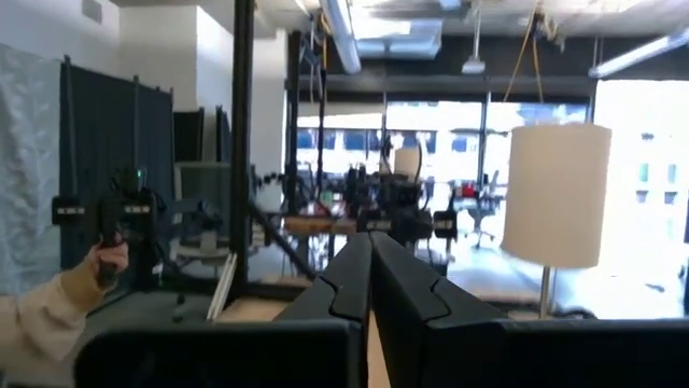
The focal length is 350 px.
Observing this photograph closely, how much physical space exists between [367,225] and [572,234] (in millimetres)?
336

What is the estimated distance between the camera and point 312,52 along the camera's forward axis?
4.293 metres

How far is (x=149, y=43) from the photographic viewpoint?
10.899 feet

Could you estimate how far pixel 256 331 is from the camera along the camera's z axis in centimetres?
3.5

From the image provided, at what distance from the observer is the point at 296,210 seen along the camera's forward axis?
2.135m

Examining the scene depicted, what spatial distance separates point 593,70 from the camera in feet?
13.480

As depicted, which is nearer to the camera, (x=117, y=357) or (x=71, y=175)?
(x=117, y=357)

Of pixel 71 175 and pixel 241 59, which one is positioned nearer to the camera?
pixel 241 59

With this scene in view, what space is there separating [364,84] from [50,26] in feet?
10.434

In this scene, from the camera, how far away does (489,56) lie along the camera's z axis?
4.368m

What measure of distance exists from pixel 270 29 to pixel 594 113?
12.772ft

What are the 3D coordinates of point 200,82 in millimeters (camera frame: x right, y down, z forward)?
(-1364, -1059, 3376)

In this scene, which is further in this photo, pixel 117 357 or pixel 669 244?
pixel 669 244

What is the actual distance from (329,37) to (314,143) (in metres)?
1.326

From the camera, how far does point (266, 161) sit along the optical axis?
3.209m

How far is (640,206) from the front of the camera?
390.8cm

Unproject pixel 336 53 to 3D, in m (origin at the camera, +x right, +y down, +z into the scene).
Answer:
(-0.076, -1.801, 4.553)
